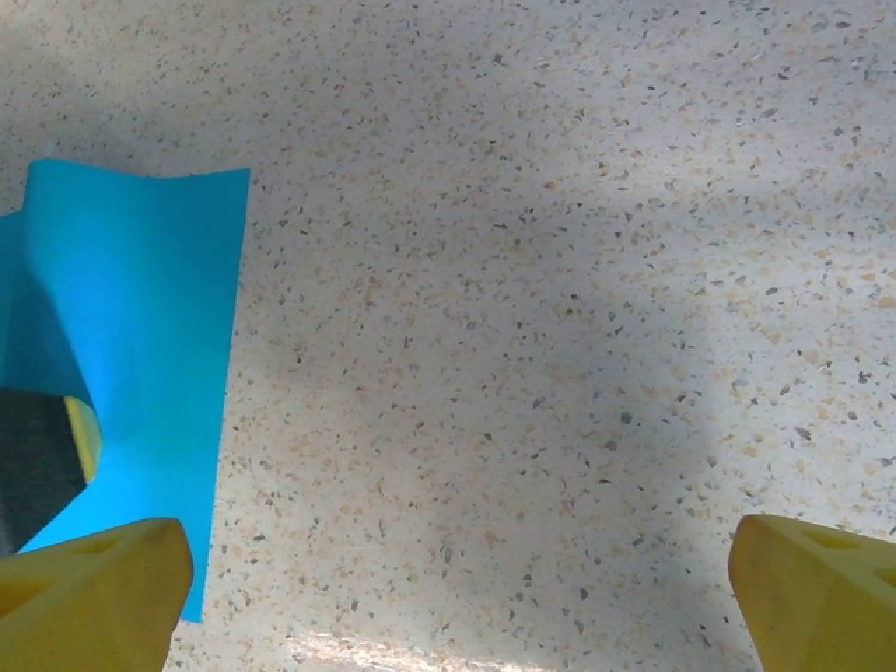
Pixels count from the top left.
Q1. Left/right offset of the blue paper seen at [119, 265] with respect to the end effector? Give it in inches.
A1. Probably 6.4 inches left.

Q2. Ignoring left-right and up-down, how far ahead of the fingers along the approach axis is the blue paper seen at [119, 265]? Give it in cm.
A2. Still 18.3 centimetres.

